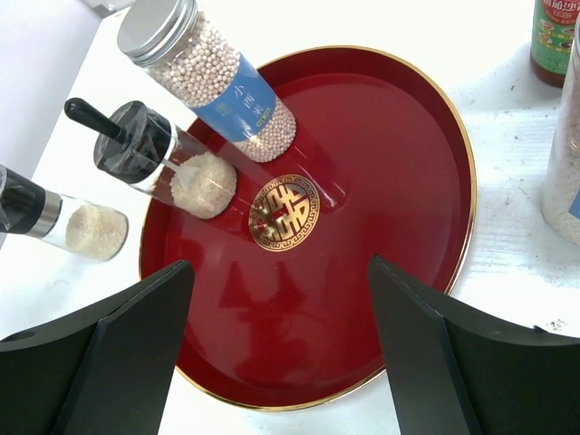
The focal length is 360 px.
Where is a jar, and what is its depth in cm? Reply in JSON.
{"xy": [169, 38], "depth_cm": 21.2}
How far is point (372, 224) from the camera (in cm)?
26.1
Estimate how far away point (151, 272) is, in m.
0.344
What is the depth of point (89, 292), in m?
0.413
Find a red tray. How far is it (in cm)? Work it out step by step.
Location: (281, 337)
Edges: (190, 380), (433, 83)
Size in the image = √((433 - 190)² + (380 - 83)²) = 384 px
True size ≈ 28.2 cm
Depth = focal length · true size / size in the image = 360 · 28.2 / 384 = 26.4 cm
